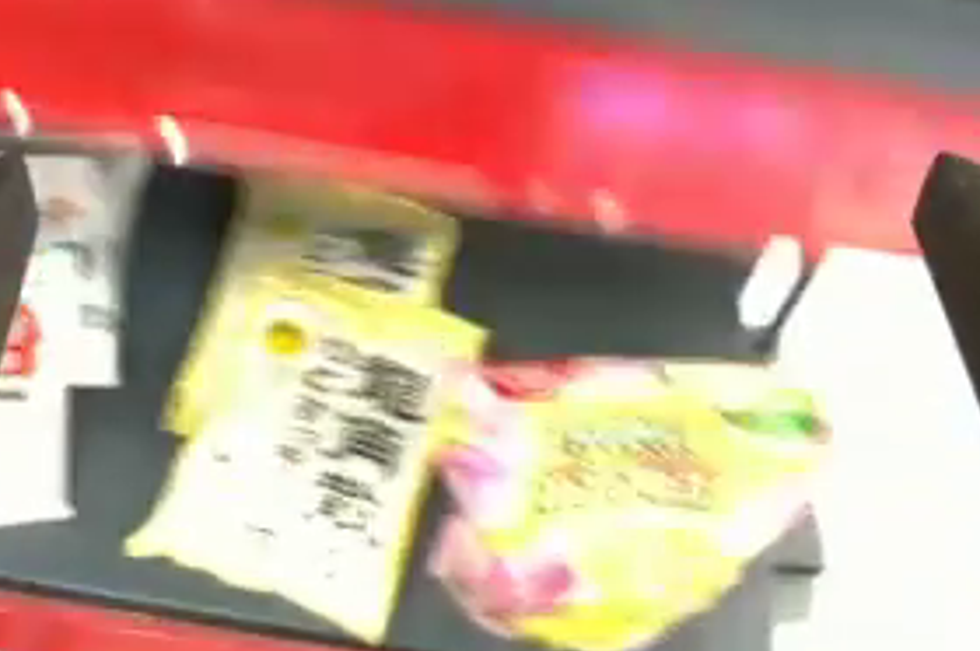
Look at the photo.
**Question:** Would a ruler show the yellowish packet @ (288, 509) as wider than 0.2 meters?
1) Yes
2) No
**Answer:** 2

